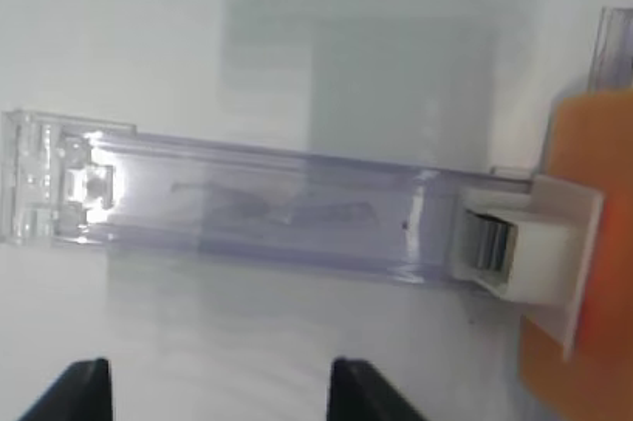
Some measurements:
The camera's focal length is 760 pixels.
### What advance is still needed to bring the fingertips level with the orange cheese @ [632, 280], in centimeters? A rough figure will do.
Around 4 cm.

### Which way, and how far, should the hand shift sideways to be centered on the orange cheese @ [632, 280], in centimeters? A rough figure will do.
9 cm right.

